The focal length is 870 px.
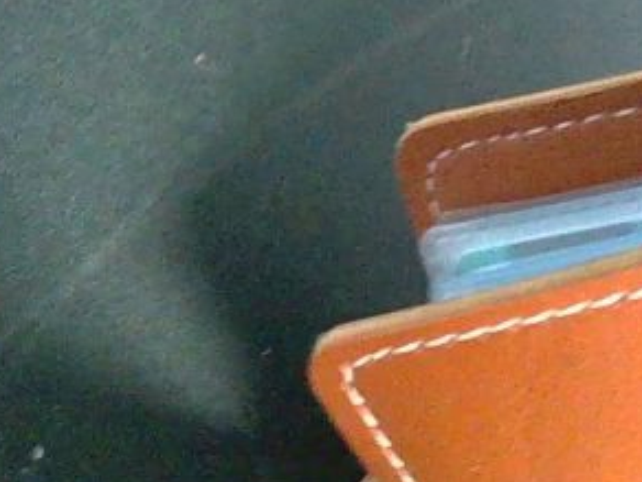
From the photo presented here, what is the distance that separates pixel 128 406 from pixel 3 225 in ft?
0.076

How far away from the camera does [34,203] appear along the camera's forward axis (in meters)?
0.088

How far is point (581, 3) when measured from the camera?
118mm

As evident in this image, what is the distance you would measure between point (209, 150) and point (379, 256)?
25 millimetres

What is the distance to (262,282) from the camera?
100 mm

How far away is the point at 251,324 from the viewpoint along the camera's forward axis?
10.0cm

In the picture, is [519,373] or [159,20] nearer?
[519,373]

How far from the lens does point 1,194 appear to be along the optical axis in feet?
0.284

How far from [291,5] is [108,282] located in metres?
0.037

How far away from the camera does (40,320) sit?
89mm

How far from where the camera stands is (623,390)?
72mm

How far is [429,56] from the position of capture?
10.8 centimetres

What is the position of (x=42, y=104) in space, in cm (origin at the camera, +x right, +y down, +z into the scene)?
(-2.7, -1.3, 8.8)

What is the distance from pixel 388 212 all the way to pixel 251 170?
0.061 feet

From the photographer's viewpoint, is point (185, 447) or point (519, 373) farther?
point (185, 447)

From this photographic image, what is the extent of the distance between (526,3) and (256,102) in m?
0.041

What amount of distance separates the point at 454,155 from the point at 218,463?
4.5 cm

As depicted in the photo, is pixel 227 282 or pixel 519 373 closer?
pixel 519 373

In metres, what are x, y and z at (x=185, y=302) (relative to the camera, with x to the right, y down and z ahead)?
(-0.015, 0.007, 0.096)

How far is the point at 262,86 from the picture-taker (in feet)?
0.322

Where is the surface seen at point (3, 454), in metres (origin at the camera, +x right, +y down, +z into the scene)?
(-0.033, 0.022, 0.088)
